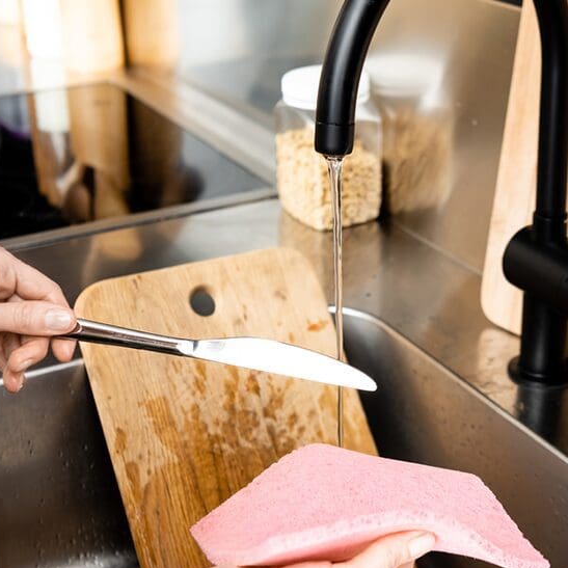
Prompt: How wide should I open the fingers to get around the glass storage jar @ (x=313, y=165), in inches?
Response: 4 in

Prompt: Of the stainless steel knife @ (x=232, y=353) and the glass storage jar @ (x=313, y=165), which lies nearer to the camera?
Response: That would be the stainless steel knife.

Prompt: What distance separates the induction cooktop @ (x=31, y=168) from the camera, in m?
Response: Depth: 1.69 m.

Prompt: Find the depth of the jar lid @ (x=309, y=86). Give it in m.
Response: Estimated at 1.32 m.

